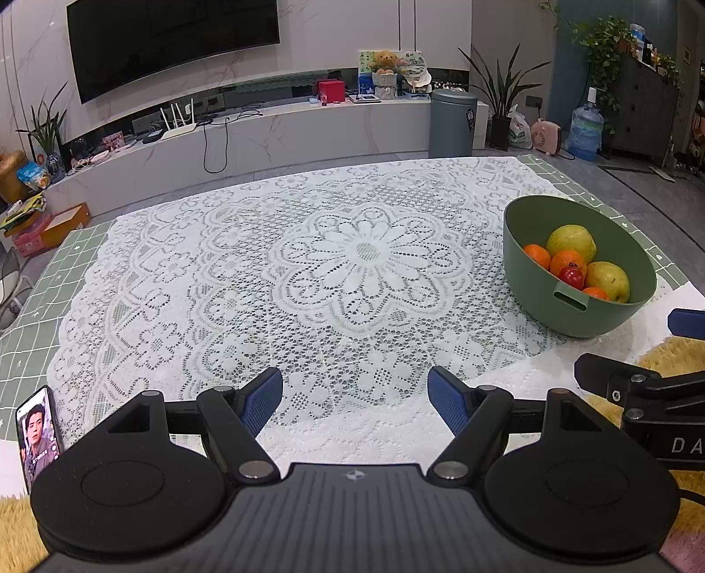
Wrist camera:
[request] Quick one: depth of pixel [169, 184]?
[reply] About 1595 millimeters
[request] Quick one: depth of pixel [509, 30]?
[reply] About 1552 millimeters
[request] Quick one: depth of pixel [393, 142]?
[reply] About 1755 millimeters
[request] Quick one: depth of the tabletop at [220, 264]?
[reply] About 415 millimeters
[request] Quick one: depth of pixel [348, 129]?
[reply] About 1662 millimeters
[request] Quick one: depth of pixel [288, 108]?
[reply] About 1599 millimeters
